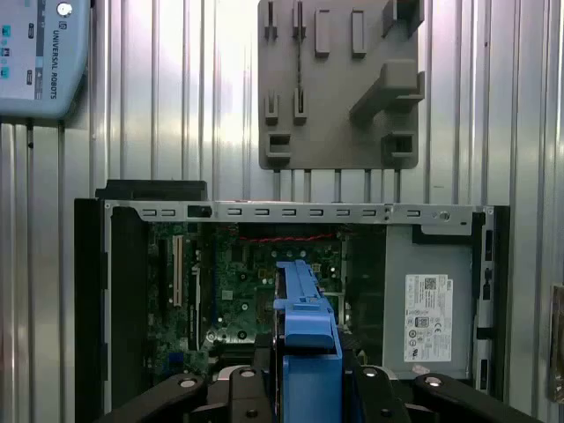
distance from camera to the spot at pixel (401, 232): 30 cm
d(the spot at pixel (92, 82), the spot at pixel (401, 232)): 42 cm
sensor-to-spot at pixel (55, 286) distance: 45 cm
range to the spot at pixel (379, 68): 45 cm
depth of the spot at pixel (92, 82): 45 cm
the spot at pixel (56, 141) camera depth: 45 cm
